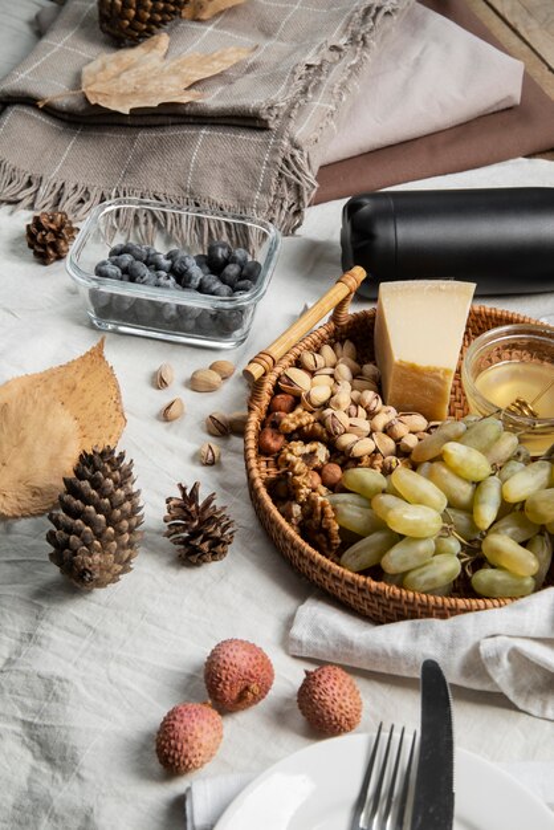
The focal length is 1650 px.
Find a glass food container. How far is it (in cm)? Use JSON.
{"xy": [171, 297], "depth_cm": 110.9}
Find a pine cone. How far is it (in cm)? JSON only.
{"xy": [97, 520], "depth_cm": 92.1}
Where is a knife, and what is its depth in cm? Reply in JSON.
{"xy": [435, 755], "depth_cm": 83.0}
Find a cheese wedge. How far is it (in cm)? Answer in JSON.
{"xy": [420, 342], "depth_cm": 102.9}
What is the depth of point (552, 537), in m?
0.937
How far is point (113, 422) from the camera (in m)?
1.031
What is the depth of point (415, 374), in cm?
102.1
